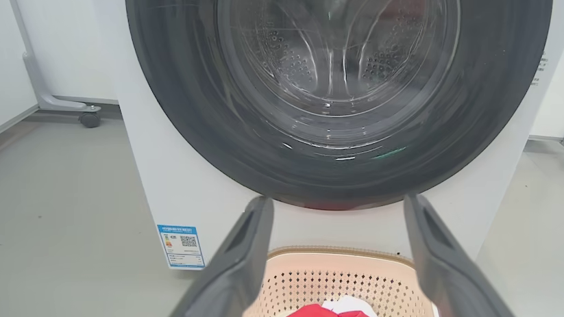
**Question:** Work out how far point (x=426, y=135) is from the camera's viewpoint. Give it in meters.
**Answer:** 0.417

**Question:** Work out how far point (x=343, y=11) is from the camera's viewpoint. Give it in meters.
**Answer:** 0.420

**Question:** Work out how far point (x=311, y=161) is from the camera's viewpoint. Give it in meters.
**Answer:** 0.464

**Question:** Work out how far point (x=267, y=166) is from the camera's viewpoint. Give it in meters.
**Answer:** 0.469

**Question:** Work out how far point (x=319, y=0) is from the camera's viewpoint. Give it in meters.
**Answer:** 0.419

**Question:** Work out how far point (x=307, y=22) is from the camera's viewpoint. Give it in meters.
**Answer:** 0.436

